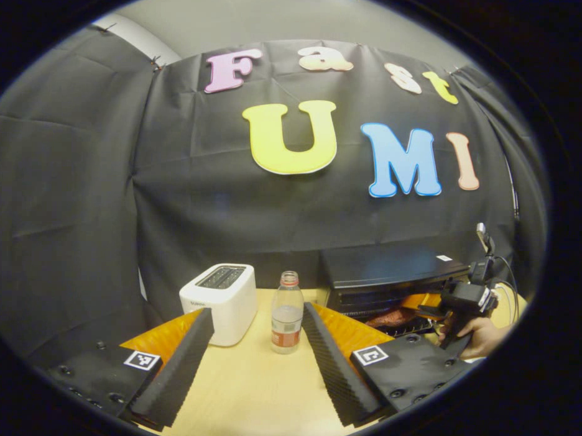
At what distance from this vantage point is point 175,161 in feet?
2.111

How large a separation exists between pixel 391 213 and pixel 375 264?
334 mm

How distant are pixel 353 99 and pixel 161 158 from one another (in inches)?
32.83

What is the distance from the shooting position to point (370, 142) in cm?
67.0

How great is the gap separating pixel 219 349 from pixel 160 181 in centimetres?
69.6

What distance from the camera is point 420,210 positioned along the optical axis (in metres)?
0.678

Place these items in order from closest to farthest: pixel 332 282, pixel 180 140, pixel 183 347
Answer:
pixel 183 347
pixel 332 282
pixel 180 140

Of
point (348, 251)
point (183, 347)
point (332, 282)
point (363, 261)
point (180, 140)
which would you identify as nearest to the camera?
point (183, 347)

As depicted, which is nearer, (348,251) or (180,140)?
(348,251)

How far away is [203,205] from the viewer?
2.195 feet

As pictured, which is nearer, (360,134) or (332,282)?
(332,282)

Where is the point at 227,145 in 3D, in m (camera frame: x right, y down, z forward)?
(-0.220, -0.305, 0.658)

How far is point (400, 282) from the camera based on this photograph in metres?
0.326

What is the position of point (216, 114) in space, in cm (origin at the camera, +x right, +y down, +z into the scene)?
(-26.9, -46.8, 64.4)

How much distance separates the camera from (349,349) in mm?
80

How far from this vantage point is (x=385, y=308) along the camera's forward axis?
13.30 inches

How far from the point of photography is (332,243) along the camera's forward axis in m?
0.692

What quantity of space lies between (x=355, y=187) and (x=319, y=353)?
2.164 feet

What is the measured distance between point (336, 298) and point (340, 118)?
2.252 feet

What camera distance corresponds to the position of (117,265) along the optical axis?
1.605 ft

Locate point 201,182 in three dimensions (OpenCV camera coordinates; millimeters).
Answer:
(-319, -148, 659)

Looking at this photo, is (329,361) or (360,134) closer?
(329,361)

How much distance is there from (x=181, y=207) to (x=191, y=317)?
66.2 centimetres
